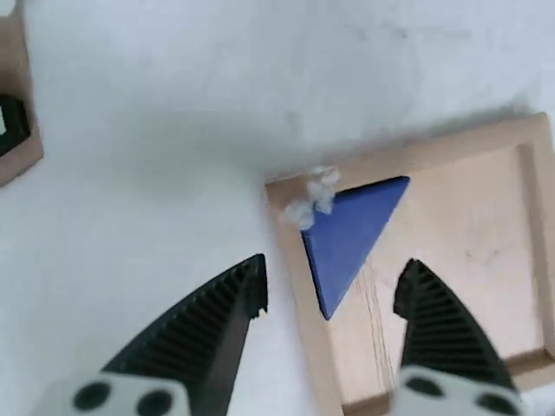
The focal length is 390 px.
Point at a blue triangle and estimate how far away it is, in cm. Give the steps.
Pixel: (355, 228)
Edge pixels: (315, 217), (371, 250)
Size in the image = sqrt((371 - 315)^2 + (250 - 217)^2) = 65 px
Actual size ≈ 2.8 cm
Depth = focal length * actual size / size in the image = 390 * 2.8 / 65 = 16.8 cm
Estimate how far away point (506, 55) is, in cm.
16.1
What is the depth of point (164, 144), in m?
0.145
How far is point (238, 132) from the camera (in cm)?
14.9
